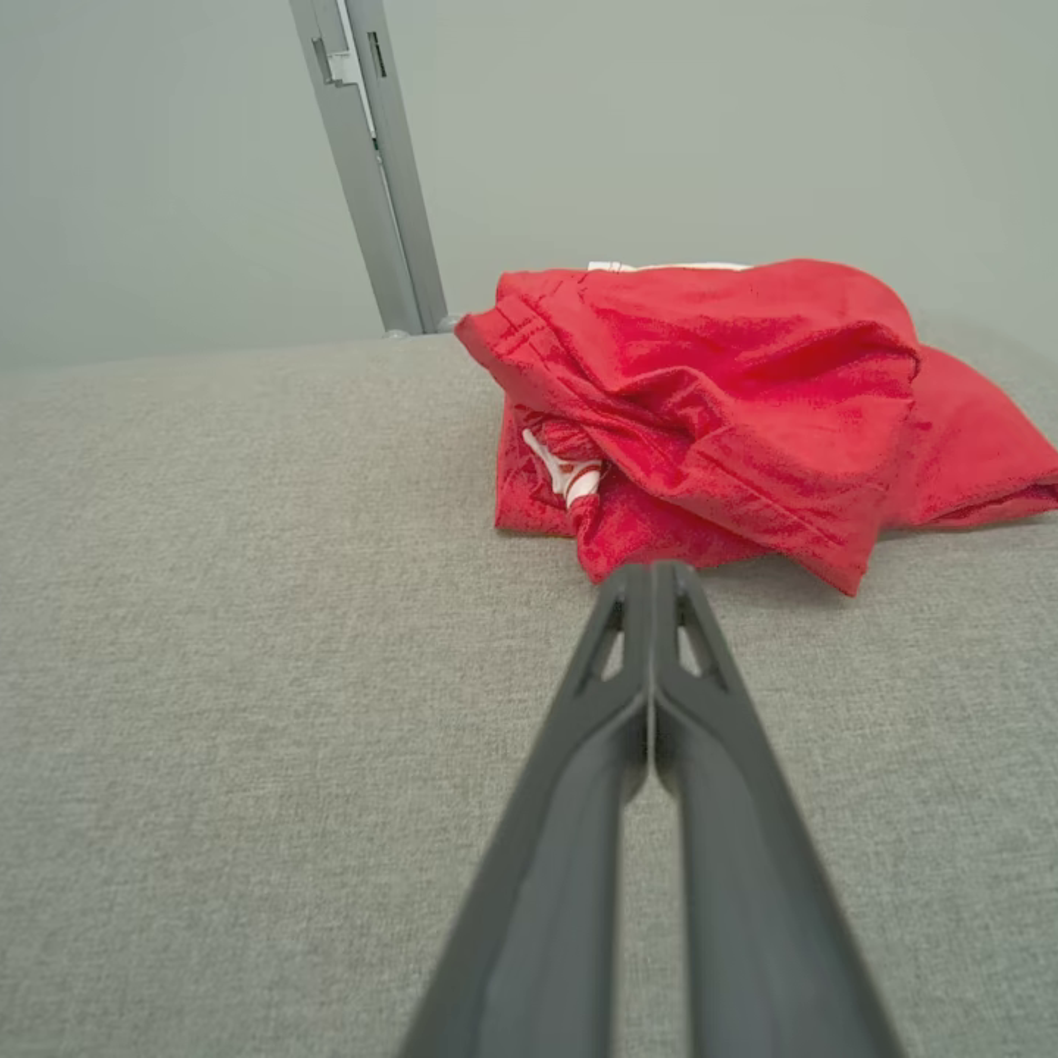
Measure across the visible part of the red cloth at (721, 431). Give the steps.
Actual size ≈ 19.6 cm
Edge pixels: (500, 440), (1026, 419)
Size in the image = sqrt((1026 - 500)^2 + (440 - 419)^2) = 526 px
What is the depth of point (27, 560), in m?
0.276
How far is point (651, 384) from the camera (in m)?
0.238
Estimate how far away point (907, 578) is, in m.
0.240
